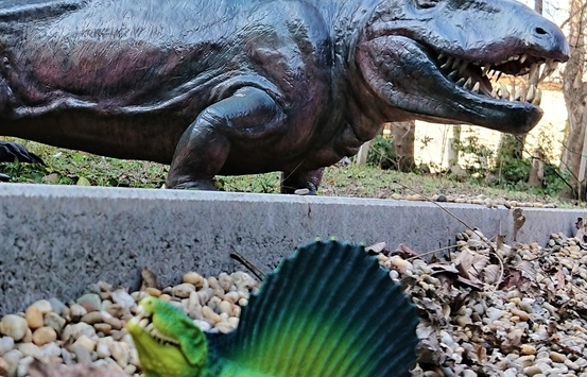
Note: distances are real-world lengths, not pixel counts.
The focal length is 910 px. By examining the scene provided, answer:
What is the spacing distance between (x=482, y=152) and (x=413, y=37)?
471 inches

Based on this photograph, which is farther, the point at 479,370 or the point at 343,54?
the point at 343,54

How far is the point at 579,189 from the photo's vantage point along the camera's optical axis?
11483mm

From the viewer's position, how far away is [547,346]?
2.58m

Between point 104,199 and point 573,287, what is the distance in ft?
6.82

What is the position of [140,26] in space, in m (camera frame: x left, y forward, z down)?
(0.52, 3.03, -0.55)

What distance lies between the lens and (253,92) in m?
2.95

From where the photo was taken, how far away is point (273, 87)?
3014 mm

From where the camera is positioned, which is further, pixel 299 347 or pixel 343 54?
pixel 343 54

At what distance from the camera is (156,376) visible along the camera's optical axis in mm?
1232

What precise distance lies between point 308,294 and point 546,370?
1.28 metres

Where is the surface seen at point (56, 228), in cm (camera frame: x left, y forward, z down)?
(45, 168, 8)

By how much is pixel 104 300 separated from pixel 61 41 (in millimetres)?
1529

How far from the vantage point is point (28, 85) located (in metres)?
3.07

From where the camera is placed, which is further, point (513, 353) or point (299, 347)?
point (513, 353)

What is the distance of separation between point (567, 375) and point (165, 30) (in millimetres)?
1612

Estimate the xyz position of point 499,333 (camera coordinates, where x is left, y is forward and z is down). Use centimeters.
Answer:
(-52, 248, 37)

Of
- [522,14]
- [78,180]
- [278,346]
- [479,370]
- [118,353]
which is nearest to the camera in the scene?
[278,346]

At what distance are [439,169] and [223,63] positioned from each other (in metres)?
11.0

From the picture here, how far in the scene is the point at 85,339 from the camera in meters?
1.56

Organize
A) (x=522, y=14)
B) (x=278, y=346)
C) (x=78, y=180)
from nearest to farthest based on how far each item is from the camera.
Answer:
1. (x=278, y=346)
2. (x=522, y=14)
3. (x=78, y=180)

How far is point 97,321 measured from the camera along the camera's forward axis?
1.66 m

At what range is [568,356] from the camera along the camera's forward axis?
8.42 feet
